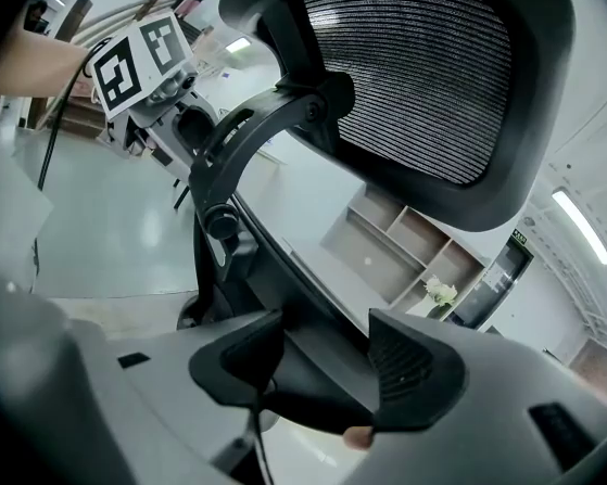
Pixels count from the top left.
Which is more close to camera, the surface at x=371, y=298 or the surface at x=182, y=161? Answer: The surface at x=182, y=161
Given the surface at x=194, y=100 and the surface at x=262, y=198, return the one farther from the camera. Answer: The surface at x=262, y=198
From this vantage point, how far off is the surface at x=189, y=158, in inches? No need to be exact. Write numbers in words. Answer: Six inches
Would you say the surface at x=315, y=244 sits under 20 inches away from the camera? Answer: No
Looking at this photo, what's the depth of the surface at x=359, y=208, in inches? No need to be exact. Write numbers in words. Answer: Forty-three inches
